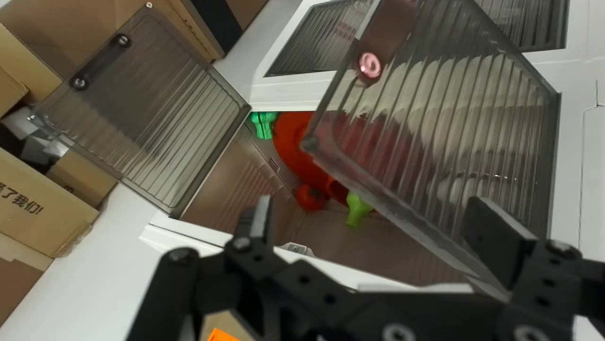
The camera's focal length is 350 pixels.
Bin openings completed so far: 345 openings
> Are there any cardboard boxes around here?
Yes, on the left.
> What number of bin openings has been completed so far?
345 openings
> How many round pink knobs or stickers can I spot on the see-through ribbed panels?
There is one round pink piece.
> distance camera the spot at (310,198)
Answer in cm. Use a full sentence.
From the lens, the spot at (310,198) is about 72.3 cm away.
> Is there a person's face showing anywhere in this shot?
No, there isn't.
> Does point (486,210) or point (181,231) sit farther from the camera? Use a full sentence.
In terms of distance to the camera, between point (486,210) and point (181,231) the larger belongs to point (181,231).
